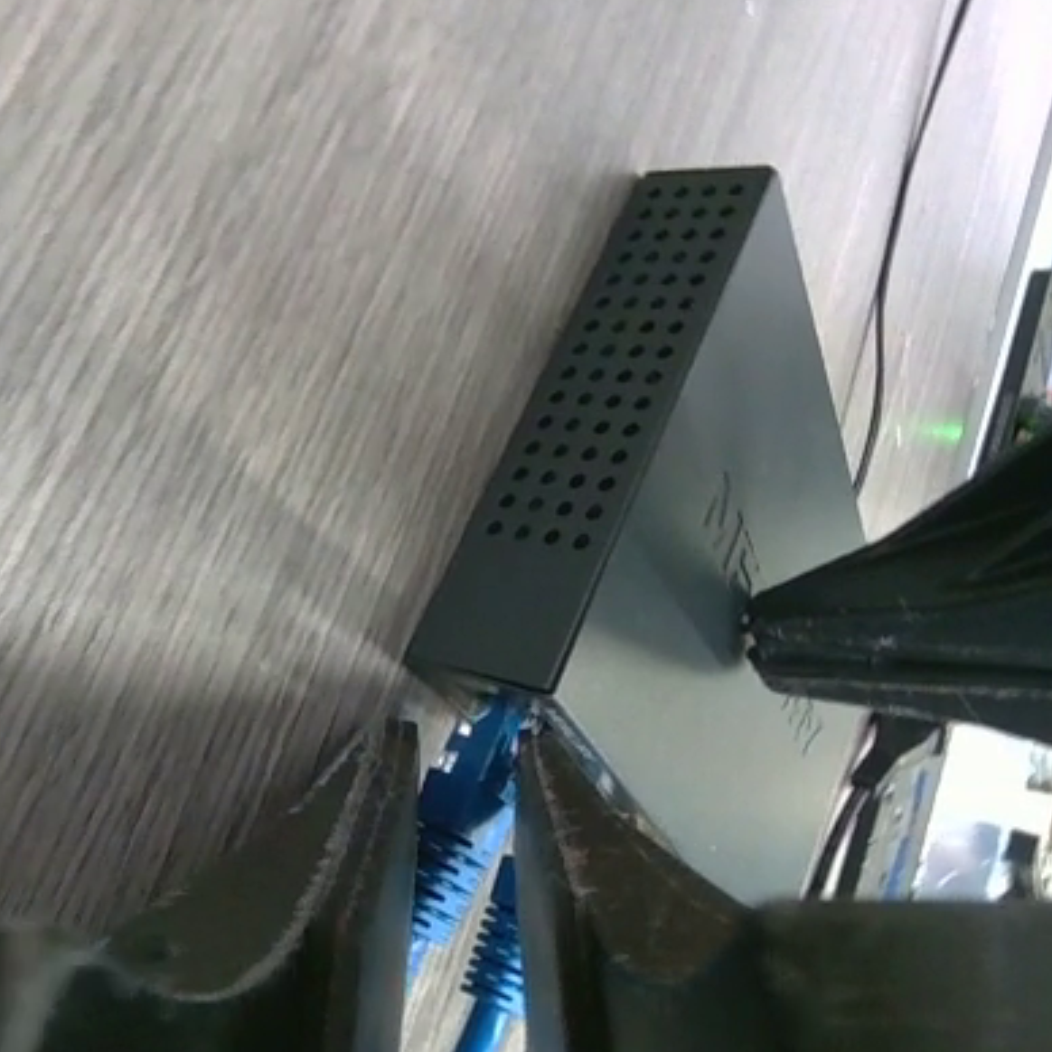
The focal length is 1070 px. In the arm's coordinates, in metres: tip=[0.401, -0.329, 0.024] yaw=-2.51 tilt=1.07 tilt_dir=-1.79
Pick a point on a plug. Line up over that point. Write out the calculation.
Plug: pixel (483, 784)
Spot straight below the gripper: (395, 727)
Error right in the image ≈ 0.003 m
Error up in the image ≈ -0.007 m
Image right, in the arm's axes = (cos(yaw), sin(yaw)) = (cos(-2.51), sin(-2.51)) = (-0.807, -0.590)
Image up, in the arm's axes = (-sin(yaw), cos(yaw)) = (0.590, -0.807)
Move = error right × image right + error up × image up = 0.003 × (-0.807, -0.590) + (-0.007) × (0.590, -0.807) = (-0.007, 0.004) m
Target = tip + move = (0.401, -0.329) + (-0.007, 0.004) = (0.394, -0.325) m
Distance to move = √((-0.007)² + 0.004²) = 0.008 m
Lined up before the move (within 0.02 m)? 0.008 < 0.02, so yes
